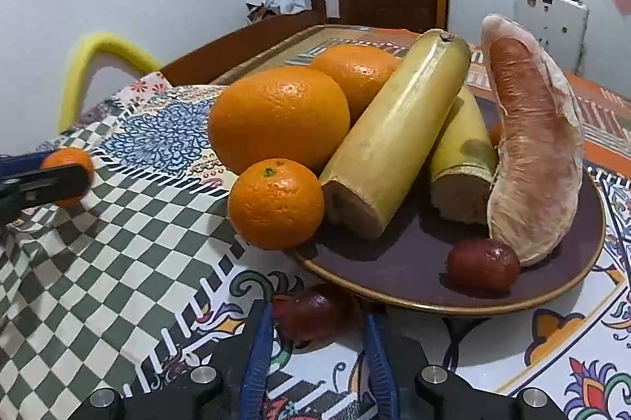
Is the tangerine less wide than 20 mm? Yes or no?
no
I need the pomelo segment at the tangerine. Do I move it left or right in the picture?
left
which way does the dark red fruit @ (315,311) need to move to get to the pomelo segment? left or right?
right
